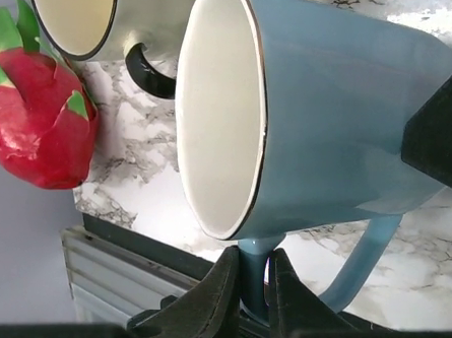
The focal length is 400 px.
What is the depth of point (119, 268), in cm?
42.5
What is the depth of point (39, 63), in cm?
32.6
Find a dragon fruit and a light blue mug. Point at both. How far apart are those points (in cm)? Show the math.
Dragon fruit: at (33, 114), depth: about 30.6 cm
Light blue mug: at (331, 114), depth: about 10.6 cm
Difference in the image plane: about 20.8 cm
Depth difference = 30.6 - 10.6 = 20.0 cm
Distance = sqrt(difference in the image plane^2 + depth difference^2) = sqrt(20.8^2 + 20.0^2) = 28.9 cm
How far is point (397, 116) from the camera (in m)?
0.12
